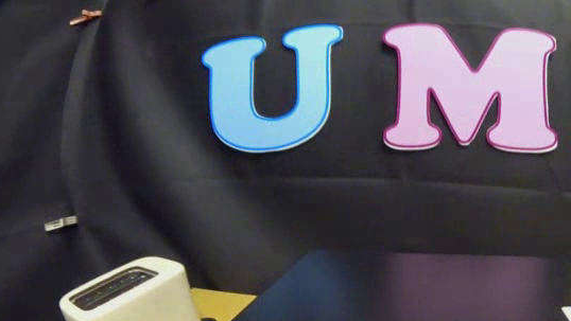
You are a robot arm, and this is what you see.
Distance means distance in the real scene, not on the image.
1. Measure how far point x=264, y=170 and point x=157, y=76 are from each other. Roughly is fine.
0.42 m
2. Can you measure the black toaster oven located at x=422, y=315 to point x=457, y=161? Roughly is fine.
0.50 m
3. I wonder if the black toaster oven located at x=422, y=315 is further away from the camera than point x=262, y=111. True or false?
false
